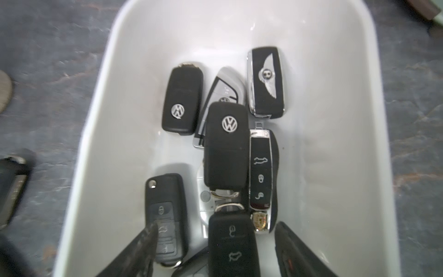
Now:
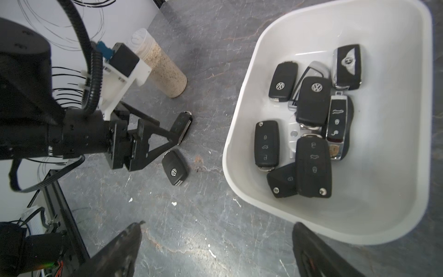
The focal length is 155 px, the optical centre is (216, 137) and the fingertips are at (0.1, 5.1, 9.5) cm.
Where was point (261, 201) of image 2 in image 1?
out of view
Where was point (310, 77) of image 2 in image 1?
[220, 104]
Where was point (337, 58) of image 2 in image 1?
[253, 67]
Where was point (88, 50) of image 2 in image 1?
out of view
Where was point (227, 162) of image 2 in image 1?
out of view
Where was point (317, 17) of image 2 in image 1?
out of view
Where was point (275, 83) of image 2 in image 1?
[170, 104]
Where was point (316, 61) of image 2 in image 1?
[228, 68]
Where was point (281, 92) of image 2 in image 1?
[180, 123]
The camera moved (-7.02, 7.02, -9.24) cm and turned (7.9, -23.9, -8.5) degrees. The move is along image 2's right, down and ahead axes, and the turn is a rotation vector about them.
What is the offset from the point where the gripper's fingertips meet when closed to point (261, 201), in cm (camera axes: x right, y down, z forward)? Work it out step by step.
In image 1: out of view, so can't triangulate
Depth ~ 15.9 cm
Right of the camera ~ 4.7 cm
Down from the camera ~ 6.1 cm
From the fingertips = (right, down, depth) - fingertips = (4.7, 6.1, 15.9) - (0.1, 5.1, 9.5) = (4.6, 1.0, 6.4) cm
If I closed now, would that point be between the fingertips? no
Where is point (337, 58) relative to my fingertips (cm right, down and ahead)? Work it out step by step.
In image 1: (253, 67)
Lens distortion: small
With the camera's turn undone = (253, 67) rotated by (-7.9, 23.9, 8.5) degrees = (341, 91)
Shift in y = 91 - 58 = 33 px
Pixels from centre = 91 - 137 = -46 px
Depth = (focal length * move down - pixels from centre * move ahead) / shift = (155 * 7.02 - (-46) * (-9.24)) / 33 = (1088.1 - 425.04) / 33 = 663.06 / 33 = 20.1 cm
Right of the camera ~ 15.7 cm
Down from the camera ~ -9.6 cm
From the fingertips = (right, down, depth) - fingertips = (15.7, -9.6, 20.1) - (0.1, 5.1, 9.5) = (15.6, -14.7, 10.6) cm
If I closed now, would that point be between the fingertips? no
